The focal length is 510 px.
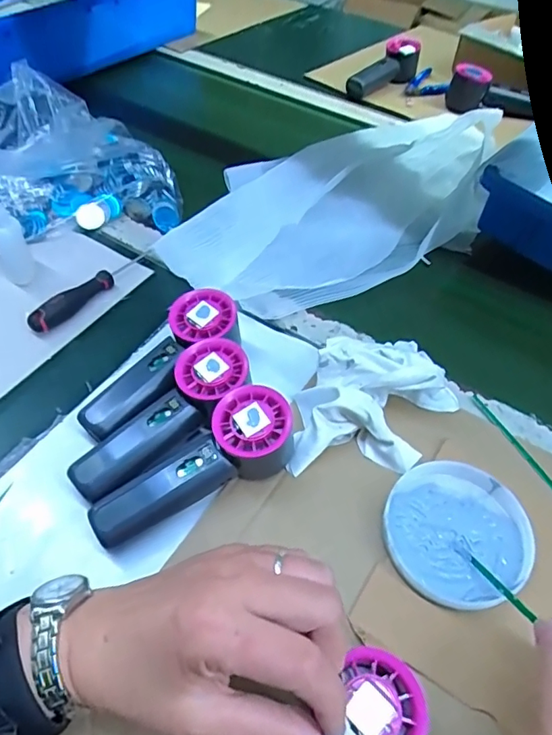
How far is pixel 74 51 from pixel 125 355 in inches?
23.78

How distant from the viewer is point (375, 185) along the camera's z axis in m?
0.59

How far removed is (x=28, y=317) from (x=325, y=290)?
0.936 ft

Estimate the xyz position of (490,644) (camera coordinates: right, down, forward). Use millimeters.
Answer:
(145, 187, 344)

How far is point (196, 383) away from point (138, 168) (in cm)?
35.3

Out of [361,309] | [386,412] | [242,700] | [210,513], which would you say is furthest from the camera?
[361,309]

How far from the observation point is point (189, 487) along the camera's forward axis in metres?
0.36

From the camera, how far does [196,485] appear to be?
1.180 ft

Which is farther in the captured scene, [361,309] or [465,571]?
[361,309]

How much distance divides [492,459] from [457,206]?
31.6 centimetres

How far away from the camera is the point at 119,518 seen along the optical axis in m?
0.34

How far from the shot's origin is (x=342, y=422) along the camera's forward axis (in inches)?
15.98

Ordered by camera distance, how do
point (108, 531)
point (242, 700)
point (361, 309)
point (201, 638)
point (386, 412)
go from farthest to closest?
point (361, 309)
point (386, 412)
point (108, 531)
point (242, 700)
point (201, 638)

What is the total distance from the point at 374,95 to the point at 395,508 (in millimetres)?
734

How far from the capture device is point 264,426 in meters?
0.36

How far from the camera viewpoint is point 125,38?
0.84 meters

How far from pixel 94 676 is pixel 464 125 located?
2.348 feet

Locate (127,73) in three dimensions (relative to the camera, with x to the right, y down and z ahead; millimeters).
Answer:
(-254, -504, 874)

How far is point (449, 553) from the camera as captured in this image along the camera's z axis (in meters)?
0.36

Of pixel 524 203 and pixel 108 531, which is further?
pixel 524 203

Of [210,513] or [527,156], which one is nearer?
[210,513]

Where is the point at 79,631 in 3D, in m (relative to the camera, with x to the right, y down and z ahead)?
(-0.096, 0.128, 0.248)

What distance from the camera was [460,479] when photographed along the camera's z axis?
38.8cm
